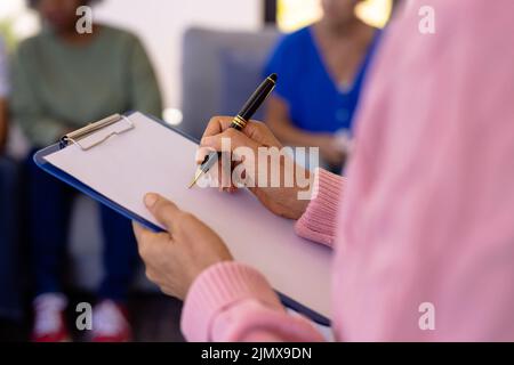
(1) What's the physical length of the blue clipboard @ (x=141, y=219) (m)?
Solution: About 0.285 meters, I think.
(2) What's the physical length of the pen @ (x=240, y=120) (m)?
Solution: About 0.140 meters, I think.
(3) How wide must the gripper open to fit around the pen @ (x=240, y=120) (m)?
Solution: About 0.014 meters, judging by the image.
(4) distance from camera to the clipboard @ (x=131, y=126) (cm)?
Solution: Approximately 109.2 centimeters.
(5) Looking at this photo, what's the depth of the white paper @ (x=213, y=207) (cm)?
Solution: About 102.6 centimeters.
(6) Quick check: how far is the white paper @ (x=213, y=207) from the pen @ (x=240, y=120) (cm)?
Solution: I get 11.2 centimeters.
